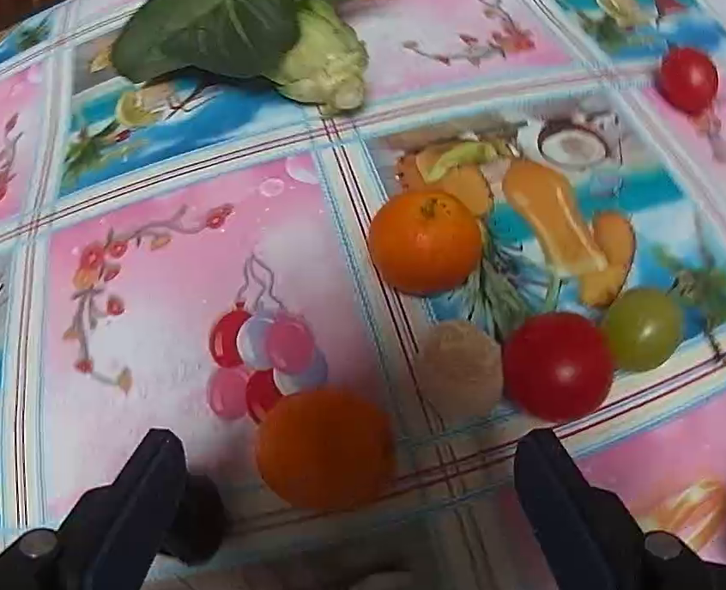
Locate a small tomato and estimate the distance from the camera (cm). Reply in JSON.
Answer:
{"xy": [688, 80], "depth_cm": 19.6}

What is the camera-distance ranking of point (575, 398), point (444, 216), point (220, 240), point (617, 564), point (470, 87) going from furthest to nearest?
1. point (470, 87)
2. point (220, 240)
3. point (444, 216)
4. point (575, 398)
5. point (617, 564)

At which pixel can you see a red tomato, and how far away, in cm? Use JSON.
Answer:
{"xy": [558, 366], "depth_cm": 12.8}

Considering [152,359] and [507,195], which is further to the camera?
[507,195]

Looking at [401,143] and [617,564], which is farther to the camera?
[401,143]

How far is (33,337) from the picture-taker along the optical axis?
0.175 meters

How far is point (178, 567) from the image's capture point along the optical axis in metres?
0.131

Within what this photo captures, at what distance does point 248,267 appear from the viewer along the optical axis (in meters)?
0.182

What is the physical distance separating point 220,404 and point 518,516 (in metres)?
0.095

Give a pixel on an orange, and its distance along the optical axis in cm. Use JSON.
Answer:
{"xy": [326, 447], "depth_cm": 11.6}

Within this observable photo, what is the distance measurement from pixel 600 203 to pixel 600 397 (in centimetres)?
8.7

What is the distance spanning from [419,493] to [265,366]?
0.061 m

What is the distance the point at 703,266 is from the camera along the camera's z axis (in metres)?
0.168

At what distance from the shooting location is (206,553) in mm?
130

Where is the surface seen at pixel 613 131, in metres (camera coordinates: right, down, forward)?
(0.110, -0.071, 0.205)

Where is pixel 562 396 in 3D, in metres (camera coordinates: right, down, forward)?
(0.052, 0.026, 0.129)

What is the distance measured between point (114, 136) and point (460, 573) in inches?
9.32

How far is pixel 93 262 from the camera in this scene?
19.1 cm

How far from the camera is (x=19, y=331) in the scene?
178 millimetres

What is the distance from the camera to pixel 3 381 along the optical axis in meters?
0.167

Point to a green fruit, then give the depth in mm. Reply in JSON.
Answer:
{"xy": [641, 329], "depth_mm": 137}
